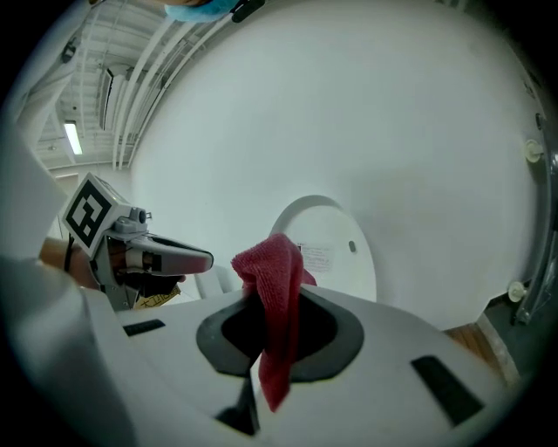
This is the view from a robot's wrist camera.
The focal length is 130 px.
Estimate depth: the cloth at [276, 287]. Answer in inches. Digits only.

2.9

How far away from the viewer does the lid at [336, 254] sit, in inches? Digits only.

17.5

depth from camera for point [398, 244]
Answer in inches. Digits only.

15.6

